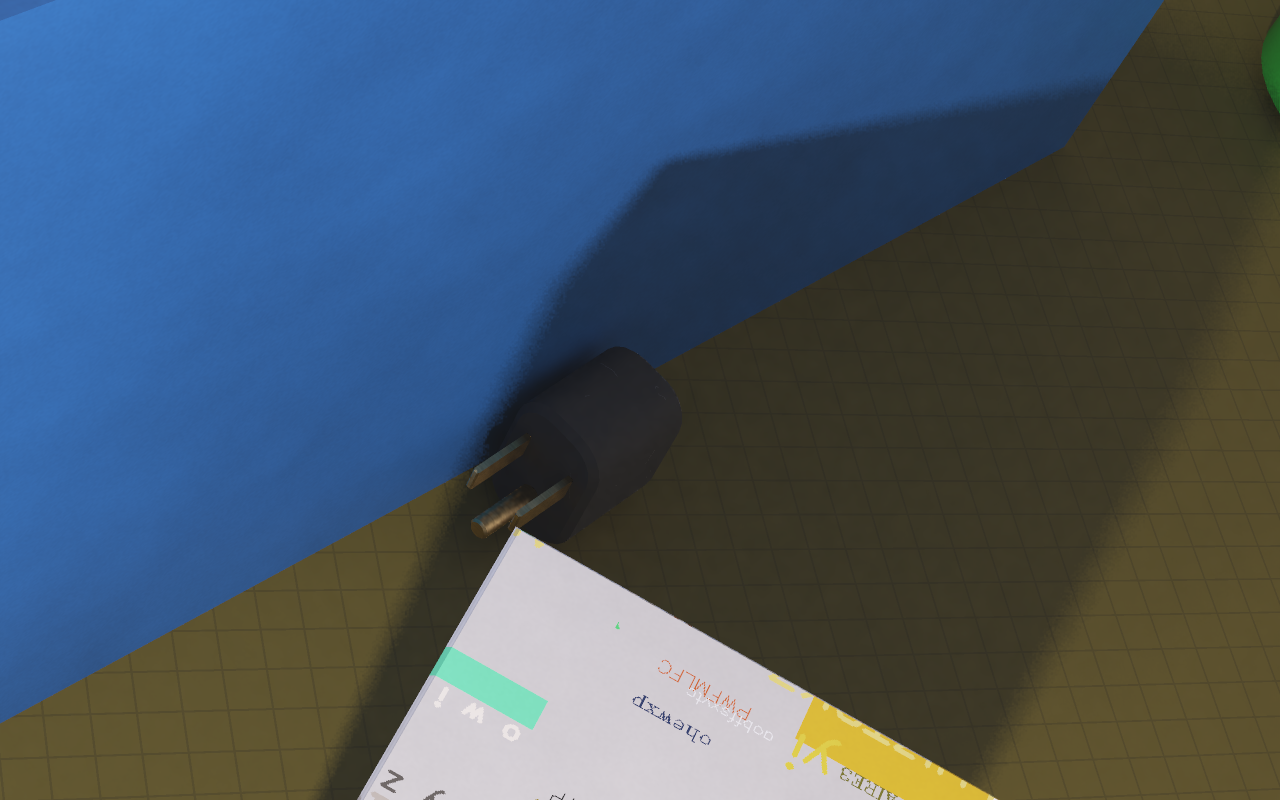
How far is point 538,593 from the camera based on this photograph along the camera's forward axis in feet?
1.38

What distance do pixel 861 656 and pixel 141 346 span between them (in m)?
0.22

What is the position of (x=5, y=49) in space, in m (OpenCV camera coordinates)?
(-0.081, -0.045, 0.370)

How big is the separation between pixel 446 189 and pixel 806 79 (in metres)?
0.11

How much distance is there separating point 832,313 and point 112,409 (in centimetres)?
25.0

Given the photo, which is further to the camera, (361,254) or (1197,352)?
(1197,352)

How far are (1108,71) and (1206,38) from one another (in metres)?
0.08

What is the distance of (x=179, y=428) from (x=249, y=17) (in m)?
0.12

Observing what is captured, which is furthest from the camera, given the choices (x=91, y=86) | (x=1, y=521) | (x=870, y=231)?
(x=870, y=231)

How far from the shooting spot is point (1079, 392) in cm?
70.0

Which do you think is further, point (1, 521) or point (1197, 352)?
point (1197, 352)

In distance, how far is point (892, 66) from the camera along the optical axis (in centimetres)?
60.8

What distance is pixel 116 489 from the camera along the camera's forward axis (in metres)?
0.50

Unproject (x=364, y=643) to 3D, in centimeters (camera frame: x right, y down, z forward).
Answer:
(-5.6, 5.0, 59.2)

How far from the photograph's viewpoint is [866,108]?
618 mm

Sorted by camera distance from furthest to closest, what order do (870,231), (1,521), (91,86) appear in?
(870,231) > (1,521) > (91,86)

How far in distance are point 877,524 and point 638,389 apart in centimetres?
7.8

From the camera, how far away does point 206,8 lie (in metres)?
0.40

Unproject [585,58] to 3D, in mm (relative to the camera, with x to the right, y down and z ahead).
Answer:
(-9, -58, 497)

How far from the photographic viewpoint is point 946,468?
2.202 feet

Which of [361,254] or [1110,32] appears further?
[1110,32]

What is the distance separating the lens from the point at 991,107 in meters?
0.68

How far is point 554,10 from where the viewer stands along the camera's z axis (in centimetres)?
47.3
